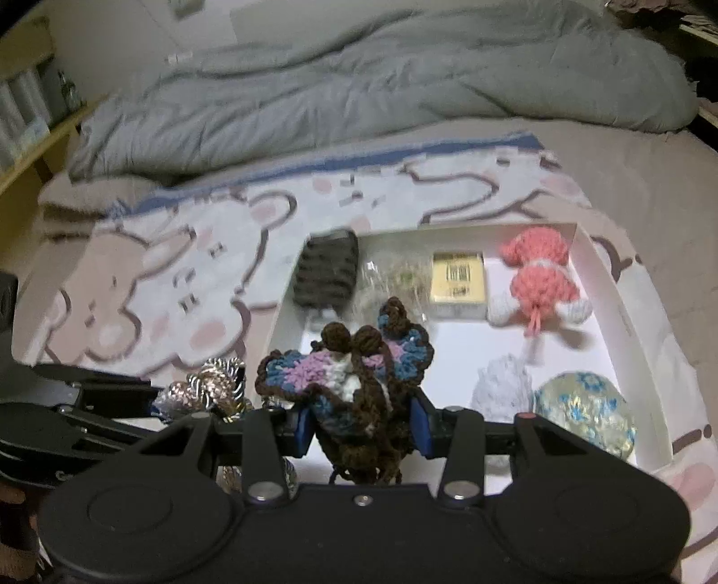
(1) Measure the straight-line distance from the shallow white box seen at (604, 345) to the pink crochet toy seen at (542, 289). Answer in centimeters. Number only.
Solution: 9.2
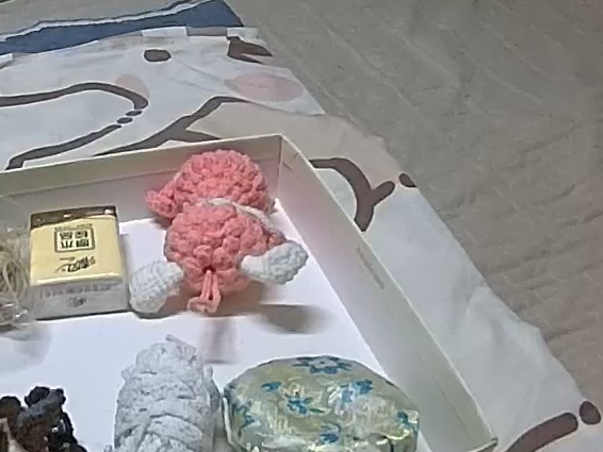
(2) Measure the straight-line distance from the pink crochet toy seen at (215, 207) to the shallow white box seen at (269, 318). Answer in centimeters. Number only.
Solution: 6.9
